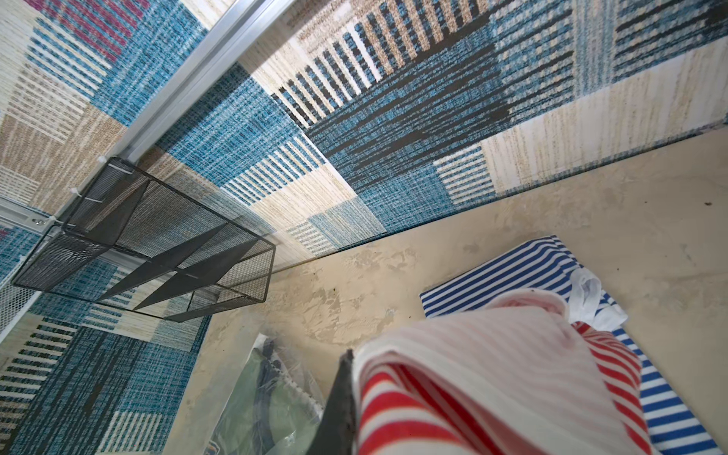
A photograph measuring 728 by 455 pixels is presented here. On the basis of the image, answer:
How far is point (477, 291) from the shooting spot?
1.201 feet

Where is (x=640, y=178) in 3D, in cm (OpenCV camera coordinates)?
(36.0, -5.6, 32.7)

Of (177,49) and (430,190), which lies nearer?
(177,49)

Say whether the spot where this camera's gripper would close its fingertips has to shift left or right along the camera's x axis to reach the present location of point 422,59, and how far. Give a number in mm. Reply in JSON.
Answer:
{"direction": "right", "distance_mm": 70}

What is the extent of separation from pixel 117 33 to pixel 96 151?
0.229 metres

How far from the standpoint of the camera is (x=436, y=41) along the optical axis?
0.277m

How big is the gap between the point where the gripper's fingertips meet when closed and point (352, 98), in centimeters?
31.4

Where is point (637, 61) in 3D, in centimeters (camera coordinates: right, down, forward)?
(29.3, -16.2, 26.9)

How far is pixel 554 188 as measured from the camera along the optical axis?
384mm

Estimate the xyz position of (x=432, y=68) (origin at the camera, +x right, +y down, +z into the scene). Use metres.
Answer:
(0.084, -0.171, 0.298)

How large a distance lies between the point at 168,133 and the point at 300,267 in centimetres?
36.2

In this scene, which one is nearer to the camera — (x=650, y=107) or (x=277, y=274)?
(x=650, y=107)

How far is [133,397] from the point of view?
623mm

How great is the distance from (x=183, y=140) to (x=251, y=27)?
23.6 cm

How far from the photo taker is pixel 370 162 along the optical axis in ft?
1.345

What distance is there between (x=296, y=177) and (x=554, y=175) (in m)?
0.414

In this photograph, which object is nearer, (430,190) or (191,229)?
(430,190)

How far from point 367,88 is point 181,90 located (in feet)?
0.709

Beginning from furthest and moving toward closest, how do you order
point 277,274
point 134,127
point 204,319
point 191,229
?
point 204,319 > point 277,274 > point 191,229 > point 134,127

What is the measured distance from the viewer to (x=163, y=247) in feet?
1.997

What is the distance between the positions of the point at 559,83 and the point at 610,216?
171mm

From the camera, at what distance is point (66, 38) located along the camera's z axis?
0.286 m

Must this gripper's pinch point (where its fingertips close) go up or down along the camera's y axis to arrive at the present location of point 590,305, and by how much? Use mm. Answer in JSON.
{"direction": "down", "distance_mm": 32}

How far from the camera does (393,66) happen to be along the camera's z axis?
0.299m

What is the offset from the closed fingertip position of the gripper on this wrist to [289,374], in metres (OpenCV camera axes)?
(-0.135, 0.213, 0.390)

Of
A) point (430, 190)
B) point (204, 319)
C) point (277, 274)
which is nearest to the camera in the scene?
point (430, 190)

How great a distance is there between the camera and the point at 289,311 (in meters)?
0.576
